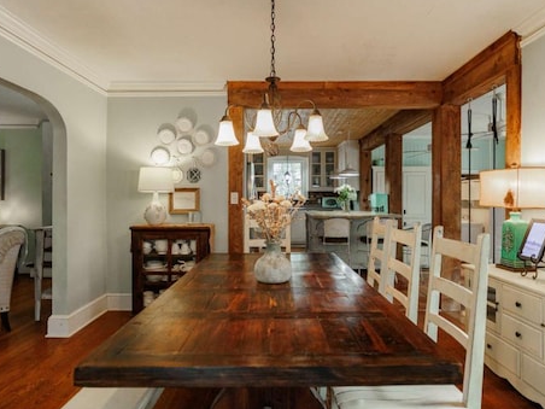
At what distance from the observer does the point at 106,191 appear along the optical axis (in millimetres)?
3723

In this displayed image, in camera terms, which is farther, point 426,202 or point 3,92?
point 426,202

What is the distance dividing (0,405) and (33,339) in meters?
1.07

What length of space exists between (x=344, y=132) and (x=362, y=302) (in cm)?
569

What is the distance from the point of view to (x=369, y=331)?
1.21 m

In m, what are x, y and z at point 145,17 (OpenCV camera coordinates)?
(-0.87, -1.28, 2.29)

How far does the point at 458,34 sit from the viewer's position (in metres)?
2.59

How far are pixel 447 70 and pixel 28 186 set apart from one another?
6.03 metres

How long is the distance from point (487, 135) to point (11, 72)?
6948 mm

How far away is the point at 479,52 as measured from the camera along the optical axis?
2.91m

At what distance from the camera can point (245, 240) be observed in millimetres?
2867

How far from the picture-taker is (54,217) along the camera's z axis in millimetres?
3083

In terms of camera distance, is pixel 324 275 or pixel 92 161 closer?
pixel 324 275

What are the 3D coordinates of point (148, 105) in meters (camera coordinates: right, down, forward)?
(-1.34, -1.08, 3.67)

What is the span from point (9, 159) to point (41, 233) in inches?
111

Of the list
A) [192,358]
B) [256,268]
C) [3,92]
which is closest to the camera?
[192,358]

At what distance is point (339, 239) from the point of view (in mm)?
5106

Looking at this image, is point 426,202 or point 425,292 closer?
point 425,292

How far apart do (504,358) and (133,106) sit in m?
3.87

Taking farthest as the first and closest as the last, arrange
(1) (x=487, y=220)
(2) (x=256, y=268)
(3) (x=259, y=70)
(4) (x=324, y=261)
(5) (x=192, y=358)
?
(1) (x=487, y=220), (3) (x=259, y=70), (4) (x=324, y=261), (2) (x=256, y=268), (5) (x=192, y=358)

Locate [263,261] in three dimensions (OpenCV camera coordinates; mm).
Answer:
(-48, 294, 1821)

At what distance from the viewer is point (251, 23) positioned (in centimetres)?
238

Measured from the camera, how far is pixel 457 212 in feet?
12.1
